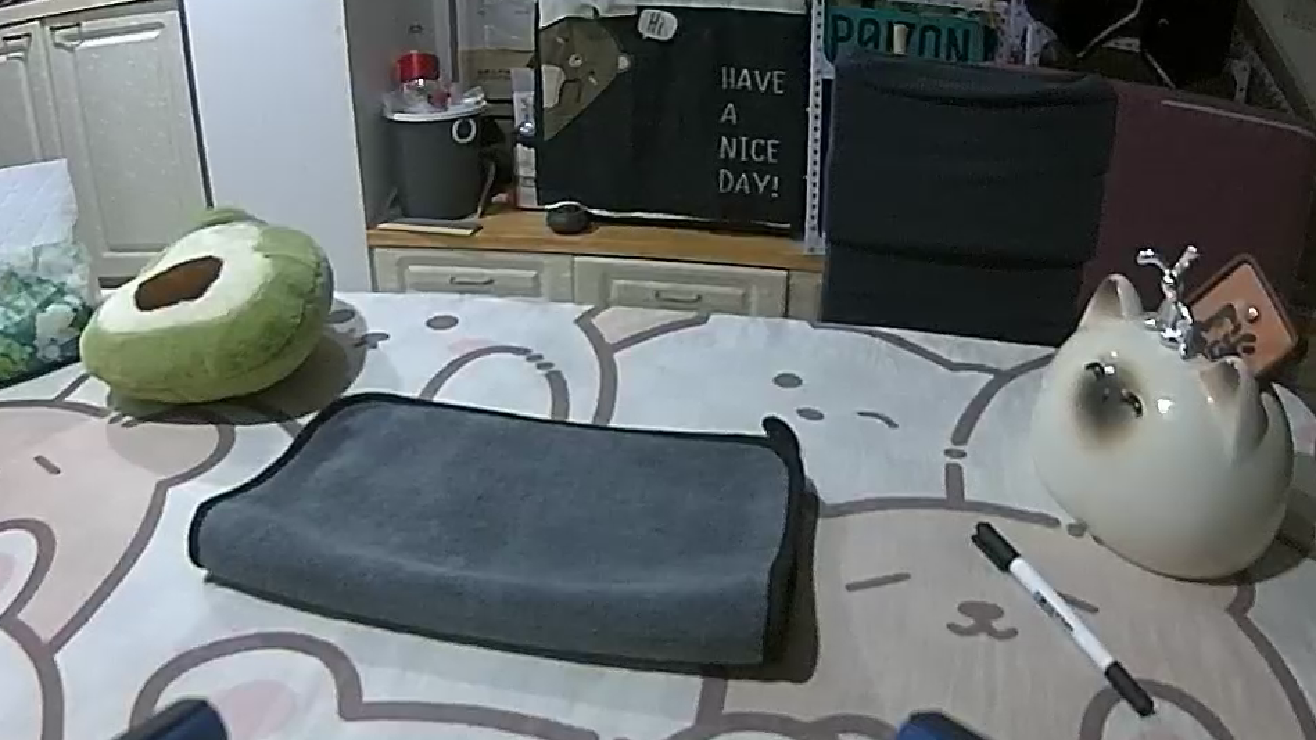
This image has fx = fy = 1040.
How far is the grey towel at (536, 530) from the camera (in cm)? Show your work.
True span ≈ 30.7 cm
Edge pixels: (201, 509), (799, 547)
Apparent span = √((799 − 201)² + (547 − 509)²) = 599 px
Distance from the camera = focal length × true span / apparent span = 1040 × 30.7 / 599 = 53.3 cm
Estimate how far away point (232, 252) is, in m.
0.680
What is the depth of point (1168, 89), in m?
1.700
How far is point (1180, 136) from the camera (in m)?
1.629
